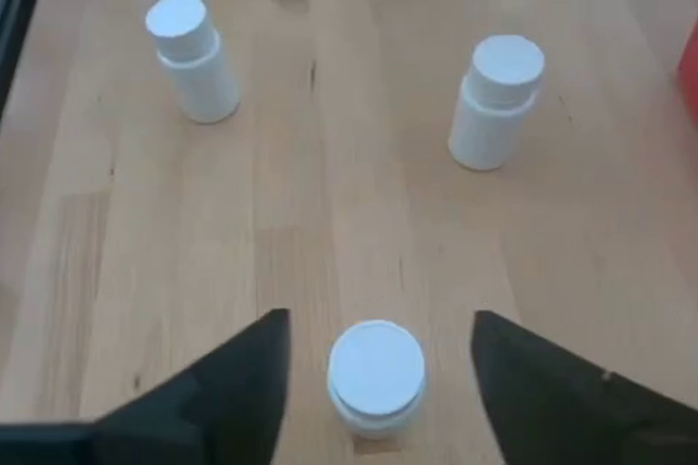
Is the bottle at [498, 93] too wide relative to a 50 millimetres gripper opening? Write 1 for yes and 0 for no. 0
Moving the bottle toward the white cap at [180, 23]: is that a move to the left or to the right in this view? left
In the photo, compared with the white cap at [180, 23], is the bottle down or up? down
